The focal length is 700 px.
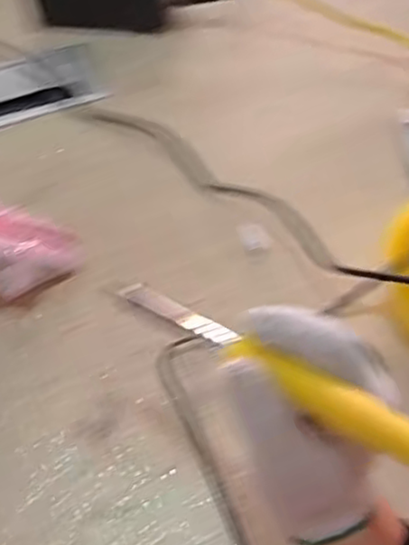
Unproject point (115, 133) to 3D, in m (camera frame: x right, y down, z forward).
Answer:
(-0.081, -0.126, 0.647)

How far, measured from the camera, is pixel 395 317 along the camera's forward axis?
513mm

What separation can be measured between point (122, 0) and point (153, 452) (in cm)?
44.4

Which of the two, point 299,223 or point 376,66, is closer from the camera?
point 299,223

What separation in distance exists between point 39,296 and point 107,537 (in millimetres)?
192

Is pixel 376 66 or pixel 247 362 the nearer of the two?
pixel 247 362

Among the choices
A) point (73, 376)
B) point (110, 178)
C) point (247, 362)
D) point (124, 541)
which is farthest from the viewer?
point (110, 178)

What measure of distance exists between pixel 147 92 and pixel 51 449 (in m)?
0.35

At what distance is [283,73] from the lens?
2.194 ft

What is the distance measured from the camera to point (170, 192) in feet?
2.12

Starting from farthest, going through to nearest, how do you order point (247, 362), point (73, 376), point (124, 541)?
point (73, 376), point (124, 541), point (247, 362)

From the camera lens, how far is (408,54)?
0.64 m

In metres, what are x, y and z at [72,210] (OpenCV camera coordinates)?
(-0.117, -0.054, 0.628)

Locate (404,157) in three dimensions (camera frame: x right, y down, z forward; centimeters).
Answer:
(17.8, -10.2, 61.7)

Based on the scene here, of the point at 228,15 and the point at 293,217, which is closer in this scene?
the point at 293,217

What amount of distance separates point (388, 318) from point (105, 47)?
37.8 cm

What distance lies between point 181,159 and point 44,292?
0.17 metres

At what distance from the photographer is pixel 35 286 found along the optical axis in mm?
537

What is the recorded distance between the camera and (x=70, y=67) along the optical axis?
67.3 cm

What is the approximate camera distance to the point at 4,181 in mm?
615

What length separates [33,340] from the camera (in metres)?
0.53

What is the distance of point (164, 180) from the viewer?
25.47 inches

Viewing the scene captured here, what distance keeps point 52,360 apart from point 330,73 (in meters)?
0.37
